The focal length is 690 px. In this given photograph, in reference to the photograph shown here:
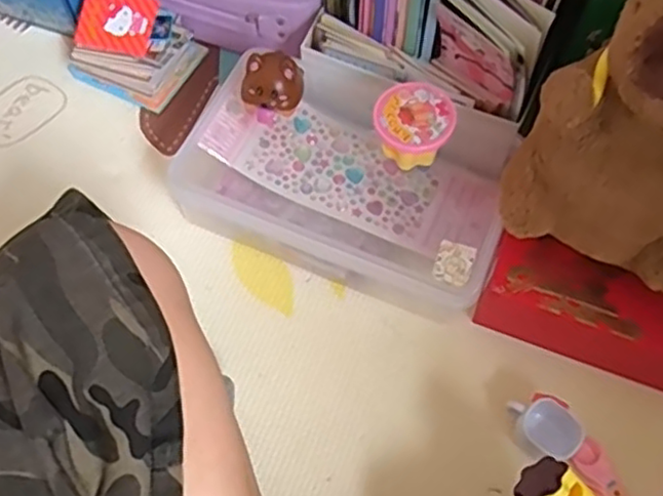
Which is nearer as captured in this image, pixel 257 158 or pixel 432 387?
pixel 432 387

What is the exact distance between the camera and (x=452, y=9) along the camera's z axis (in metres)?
0.547

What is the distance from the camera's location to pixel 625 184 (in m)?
0.475

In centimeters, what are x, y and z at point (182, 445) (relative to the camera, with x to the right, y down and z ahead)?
(-8.6, 11.4, 39.5)

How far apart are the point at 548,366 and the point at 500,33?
11.31 inches

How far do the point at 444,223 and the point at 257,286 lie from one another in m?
0.183

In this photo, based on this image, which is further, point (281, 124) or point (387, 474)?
point (281, 124)

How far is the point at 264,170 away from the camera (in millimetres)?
644

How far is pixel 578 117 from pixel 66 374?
0.356 meters

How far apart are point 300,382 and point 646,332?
0.925 feet

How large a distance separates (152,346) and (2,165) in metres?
0.384

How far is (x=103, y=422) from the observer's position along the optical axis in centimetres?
37.3

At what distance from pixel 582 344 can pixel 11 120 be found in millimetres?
592

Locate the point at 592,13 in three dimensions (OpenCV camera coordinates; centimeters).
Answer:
(20.8, -18.6, 54.5)

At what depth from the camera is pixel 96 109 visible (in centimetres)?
70.8

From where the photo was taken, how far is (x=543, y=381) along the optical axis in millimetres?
594

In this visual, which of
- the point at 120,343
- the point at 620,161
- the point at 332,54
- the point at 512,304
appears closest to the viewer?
the point at 120,343

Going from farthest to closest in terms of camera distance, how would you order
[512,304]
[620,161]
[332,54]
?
[332,54] > [512,304] > [620,161]

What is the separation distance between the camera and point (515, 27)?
0.523m

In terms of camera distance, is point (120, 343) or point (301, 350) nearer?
point (120, 343)

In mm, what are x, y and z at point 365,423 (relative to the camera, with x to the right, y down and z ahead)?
(29, 147, 572)

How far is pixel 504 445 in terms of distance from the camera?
56.1cm

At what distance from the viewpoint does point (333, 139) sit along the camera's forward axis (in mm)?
673
